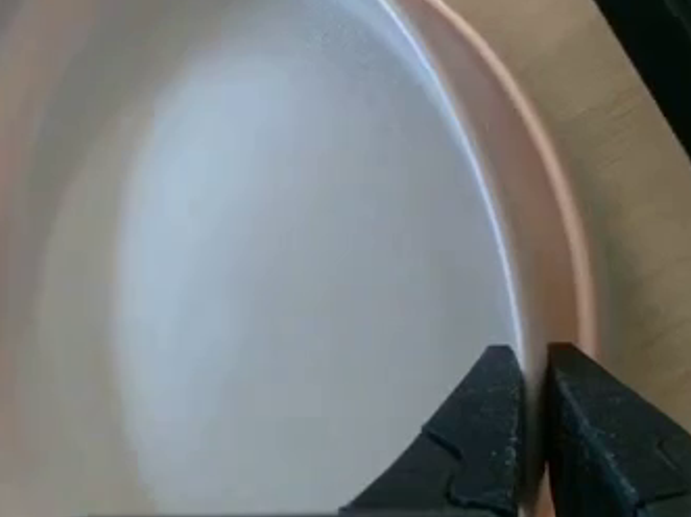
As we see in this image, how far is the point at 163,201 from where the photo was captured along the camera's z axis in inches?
7.07

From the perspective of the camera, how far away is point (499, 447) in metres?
0.069

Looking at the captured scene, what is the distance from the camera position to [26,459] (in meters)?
0.197

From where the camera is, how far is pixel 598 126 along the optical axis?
0.152 meters

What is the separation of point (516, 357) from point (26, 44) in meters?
0.149

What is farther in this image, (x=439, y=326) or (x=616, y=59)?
(x=616, y=59)

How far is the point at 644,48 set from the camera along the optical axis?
119 millimetres

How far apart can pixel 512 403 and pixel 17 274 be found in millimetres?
167

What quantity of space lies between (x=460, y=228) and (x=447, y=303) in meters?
0.014

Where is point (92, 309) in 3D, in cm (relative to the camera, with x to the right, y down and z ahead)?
(-6.7, 1.4, 19.8)

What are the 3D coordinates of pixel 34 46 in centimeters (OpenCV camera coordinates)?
(-7.5, -5.2, 18.2)

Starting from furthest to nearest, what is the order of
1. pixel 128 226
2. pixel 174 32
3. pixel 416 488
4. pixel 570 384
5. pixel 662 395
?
pixel 128 226 → pixel 174 32 → pixel 662 395 → pixel 570 384 → pixel 416 488

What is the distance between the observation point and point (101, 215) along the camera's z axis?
0.635 feet

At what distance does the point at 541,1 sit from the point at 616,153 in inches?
1.69

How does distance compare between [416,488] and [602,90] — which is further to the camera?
[602,90]

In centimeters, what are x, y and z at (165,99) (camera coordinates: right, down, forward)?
(-4.2, -3.9, 17.4)

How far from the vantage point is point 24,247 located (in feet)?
0.672

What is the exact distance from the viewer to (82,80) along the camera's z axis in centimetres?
18.5

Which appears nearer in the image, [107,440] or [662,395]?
[662,395]

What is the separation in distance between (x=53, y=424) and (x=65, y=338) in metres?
0.023

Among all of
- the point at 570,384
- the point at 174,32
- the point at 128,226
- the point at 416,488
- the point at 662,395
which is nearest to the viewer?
the point at 416,488

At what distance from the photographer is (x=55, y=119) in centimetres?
19.3

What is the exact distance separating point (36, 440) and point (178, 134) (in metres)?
0.093
